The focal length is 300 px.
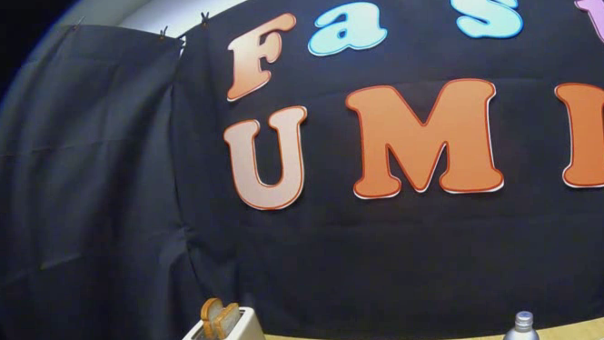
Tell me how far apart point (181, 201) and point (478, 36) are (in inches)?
41.99

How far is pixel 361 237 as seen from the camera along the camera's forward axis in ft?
2.381

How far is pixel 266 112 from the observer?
881mm

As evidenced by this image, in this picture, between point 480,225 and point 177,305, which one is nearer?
point 480,225

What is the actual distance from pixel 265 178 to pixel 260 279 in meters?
0.361

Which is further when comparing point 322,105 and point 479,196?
point 322,105

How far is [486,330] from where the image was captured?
0.550 m

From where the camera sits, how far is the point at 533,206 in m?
0.525

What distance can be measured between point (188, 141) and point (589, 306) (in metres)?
1.397

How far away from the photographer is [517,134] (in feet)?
1.816

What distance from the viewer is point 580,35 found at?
463 millimetres

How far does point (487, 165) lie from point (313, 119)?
0.463 m

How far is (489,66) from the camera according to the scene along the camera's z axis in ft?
1.943

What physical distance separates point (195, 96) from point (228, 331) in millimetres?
897

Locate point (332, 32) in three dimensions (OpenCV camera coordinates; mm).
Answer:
(48, -472, 803)

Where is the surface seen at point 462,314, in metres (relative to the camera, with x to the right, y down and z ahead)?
(0.391, 0.416, 0.586)

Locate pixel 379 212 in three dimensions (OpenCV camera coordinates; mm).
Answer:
(188, 118, 706)

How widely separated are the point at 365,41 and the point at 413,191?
49.5cm

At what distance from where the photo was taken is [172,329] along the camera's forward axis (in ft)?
2.775

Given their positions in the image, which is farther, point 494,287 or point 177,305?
point 177,305

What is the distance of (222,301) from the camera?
3.112 feet
